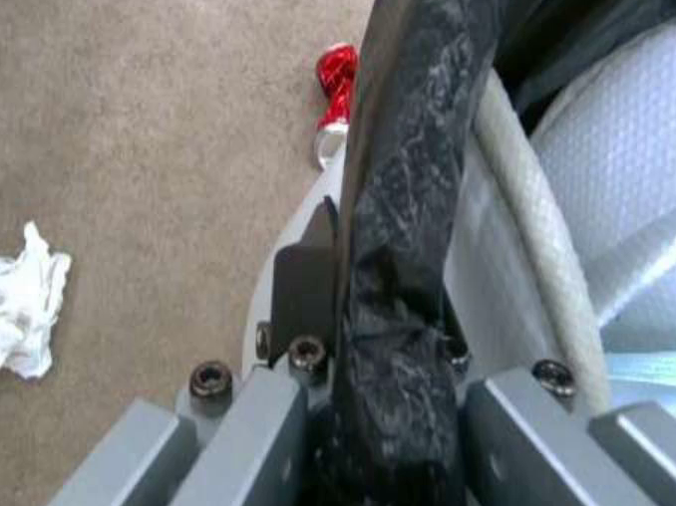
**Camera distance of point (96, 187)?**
44.6 centimetres

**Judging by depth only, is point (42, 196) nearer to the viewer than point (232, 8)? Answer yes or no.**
Yes

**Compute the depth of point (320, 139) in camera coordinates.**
53.3 centimetres

